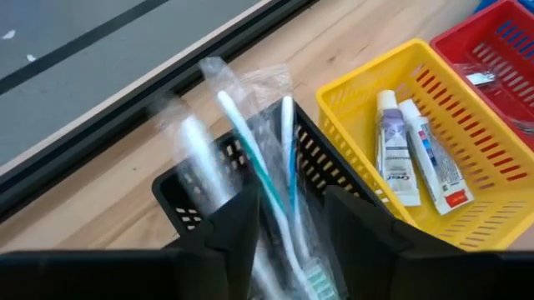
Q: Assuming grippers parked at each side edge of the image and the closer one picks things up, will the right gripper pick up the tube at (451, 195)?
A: yes
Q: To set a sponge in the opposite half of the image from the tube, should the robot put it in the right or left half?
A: left
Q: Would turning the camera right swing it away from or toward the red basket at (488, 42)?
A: toward
